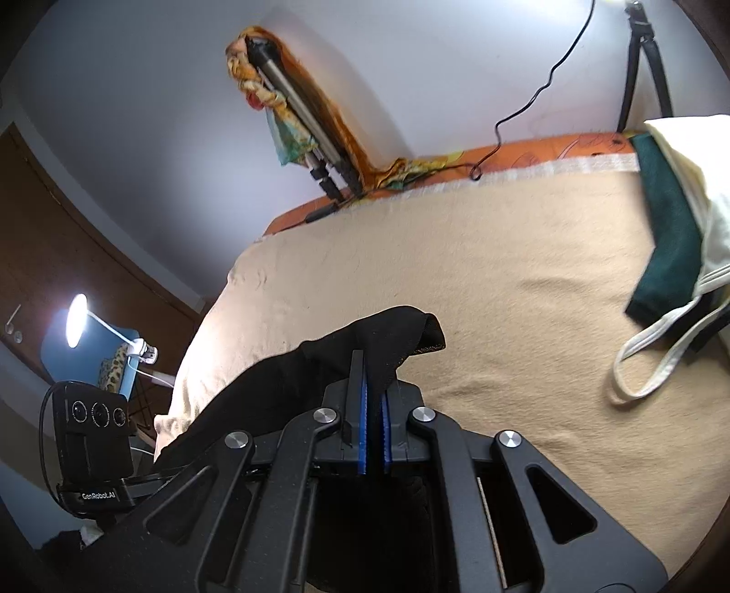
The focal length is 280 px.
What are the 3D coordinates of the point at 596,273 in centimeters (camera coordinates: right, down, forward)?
(17.1, -1.4, 15.6)

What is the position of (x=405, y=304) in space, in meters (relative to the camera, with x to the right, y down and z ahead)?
(0.036, 0.011, 0.251)

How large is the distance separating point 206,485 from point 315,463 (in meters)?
0.03

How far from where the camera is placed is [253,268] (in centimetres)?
50.8

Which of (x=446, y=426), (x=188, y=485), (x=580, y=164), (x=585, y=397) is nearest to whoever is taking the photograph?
(x=188, y=485)

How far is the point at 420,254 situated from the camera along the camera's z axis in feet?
0.93

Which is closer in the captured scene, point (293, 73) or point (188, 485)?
point (188, 485)

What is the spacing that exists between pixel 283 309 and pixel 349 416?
0.990 feet

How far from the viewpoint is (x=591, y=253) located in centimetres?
16.7

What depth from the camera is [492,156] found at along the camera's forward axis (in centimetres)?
33.0

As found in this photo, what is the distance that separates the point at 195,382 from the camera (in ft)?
1.25

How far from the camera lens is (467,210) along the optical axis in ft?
0.93

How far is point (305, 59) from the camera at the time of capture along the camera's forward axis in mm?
310

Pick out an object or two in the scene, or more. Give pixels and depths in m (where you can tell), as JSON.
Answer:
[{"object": "black garment", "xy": [365, 338]}, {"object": "bed", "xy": [502, 274], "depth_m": 0.211}, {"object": "white garment", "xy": [685, 183]}, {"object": "dark green cloth", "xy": [666, 237]}]

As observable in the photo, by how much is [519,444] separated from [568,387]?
4.17 inches

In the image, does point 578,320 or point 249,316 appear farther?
point 249,316

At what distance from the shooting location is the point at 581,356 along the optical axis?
0.14 metres

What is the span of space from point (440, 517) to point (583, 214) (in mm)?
260
